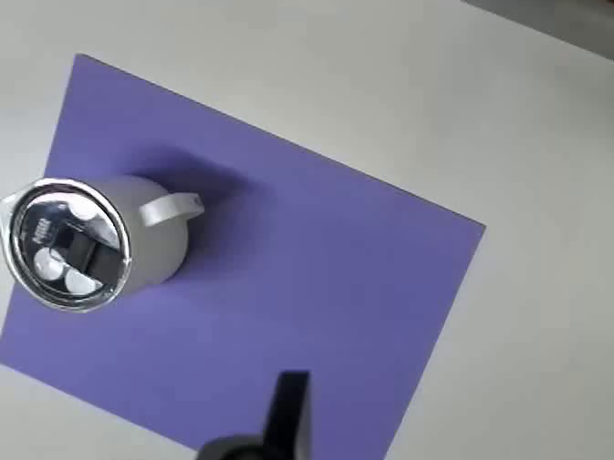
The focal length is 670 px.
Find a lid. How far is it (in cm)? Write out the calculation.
Pixel: (67, 235)
Edge pixels: (68, 180), (68, 309)
Size in the image = 309 − 180 = 129 px
Real size ≈ 8.2 cm
Depth = focal length × real size / size in the image = 670 × 8.2 / 129 = 42.6 cm
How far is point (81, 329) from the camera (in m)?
0.54
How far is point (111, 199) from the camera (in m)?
0.41
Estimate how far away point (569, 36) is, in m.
0.45
